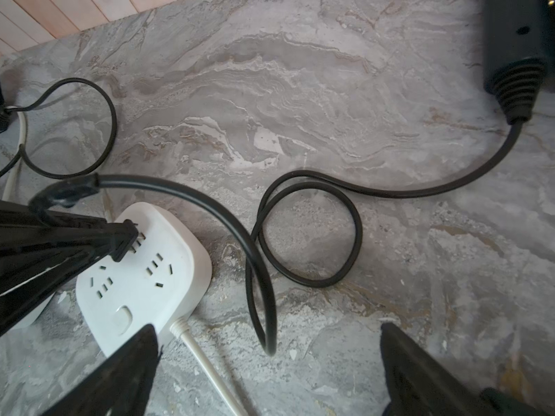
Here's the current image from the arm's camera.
Query: Please compute the straight-line distance between pixel (352,68) and pixel (482,338).
1. 33 cm
2. 21 cm
Result: 2.
Query: distance camera pixel (28,359)
1. 31 cm
2. 22 cm
Result: 2.
Query: Pixel (182,35) is it farther from camera than pixel (352,68)?
1. No
2. Yes
Result: 2.
